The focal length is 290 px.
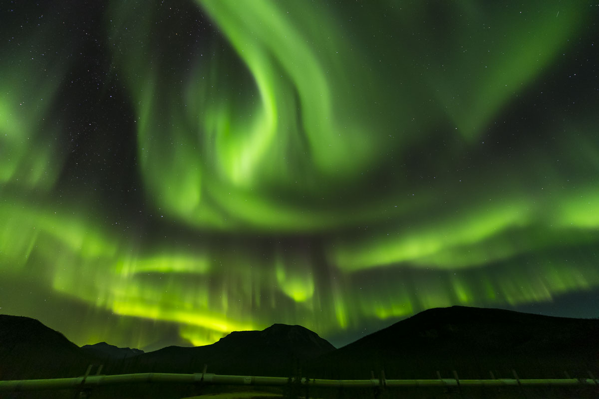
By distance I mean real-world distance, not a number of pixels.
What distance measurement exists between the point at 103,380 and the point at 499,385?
25.3m

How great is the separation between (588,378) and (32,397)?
10414 cm

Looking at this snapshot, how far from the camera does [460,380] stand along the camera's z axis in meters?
19.5

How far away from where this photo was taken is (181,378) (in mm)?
16312

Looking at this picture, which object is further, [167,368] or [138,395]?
[138,395]

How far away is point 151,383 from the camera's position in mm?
16516

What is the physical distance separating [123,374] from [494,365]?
268 ft

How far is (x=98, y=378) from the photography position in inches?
592

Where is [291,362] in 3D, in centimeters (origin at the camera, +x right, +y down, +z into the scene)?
(-40, 791, 1385)

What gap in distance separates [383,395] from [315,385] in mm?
40844

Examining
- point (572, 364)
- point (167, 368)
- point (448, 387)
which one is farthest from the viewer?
point (572, 364)

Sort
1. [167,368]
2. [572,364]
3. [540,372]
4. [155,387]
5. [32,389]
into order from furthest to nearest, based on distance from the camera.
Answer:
[155,387]
[572,364]
[540,372]
[167,368]
[32,389]

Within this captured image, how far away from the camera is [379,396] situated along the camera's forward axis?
1903 cm

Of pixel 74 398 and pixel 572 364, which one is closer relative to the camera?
pixel 74 398

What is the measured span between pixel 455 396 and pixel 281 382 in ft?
47.0

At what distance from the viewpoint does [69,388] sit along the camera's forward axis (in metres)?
15.0

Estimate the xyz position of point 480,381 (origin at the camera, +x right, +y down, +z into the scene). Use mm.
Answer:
(12699, 12734, 20047)

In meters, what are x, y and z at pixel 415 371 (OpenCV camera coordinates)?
(26.54, 39.44, 65.50)

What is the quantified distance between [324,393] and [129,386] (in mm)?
45799

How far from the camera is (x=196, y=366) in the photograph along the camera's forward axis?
1795 cm

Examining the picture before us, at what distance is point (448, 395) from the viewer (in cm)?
2253

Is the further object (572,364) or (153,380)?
(572,364)

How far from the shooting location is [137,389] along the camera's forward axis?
218ft
